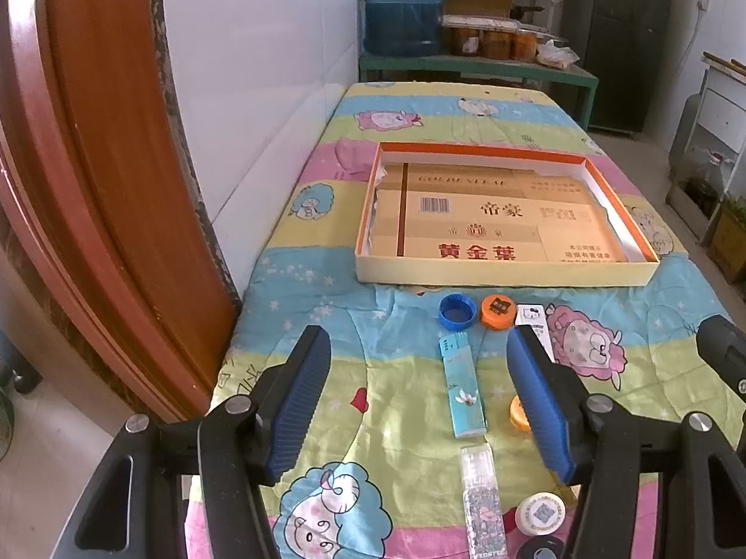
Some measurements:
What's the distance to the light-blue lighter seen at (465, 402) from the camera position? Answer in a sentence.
The light-blue lighter seen at (465, 402) lies at roughly 22.9 centimeters from the camera.
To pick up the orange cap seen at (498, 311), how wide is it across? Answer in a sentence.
The orange cap seen at (498, 311) has a width of 3.0 centimeters.
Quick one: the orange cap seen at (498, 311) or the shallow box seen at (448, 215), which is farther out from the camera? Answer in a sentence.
Of the shallow box seen at (448, 215) and the orange cap seen at (498, 311), the more remote from the camera is the shallow box.
